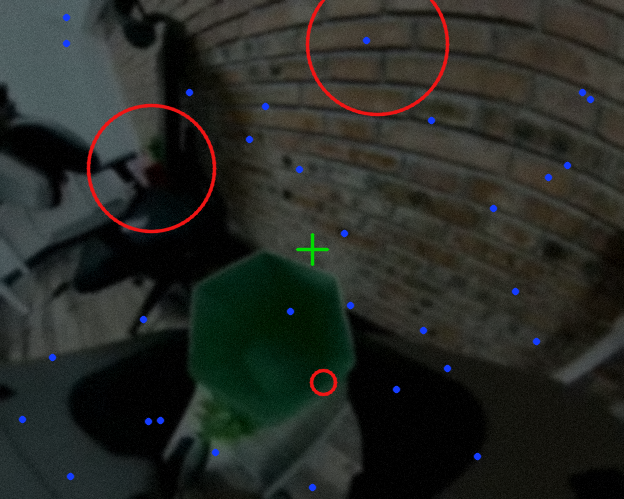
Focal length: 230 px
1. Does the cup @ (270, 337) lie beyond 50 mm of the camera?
yes
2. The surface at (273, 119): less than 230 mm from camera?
no
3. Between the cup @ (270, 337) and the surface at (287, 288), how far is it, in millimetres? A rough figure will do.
25 mm
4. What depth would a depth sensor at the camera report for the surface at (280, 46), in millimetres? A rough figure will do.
392 mm
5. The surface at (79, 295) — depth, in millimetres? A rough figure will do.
969 mm
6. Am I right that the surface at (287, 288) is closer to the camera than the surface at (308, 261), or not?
yes
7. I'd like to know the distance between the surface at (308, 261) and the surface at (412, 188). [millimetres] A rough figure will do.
490 mm
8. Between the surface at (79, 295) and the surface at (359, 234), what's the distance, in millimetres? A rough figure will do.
1581 mm
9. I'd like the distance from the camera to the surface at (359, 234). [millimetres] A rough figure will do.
622 mm
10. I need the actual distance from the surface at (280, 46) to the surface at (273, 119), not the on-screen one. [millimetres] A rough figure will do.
185 mm
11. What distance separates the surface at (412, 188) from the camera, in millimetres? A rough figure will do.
454 mm
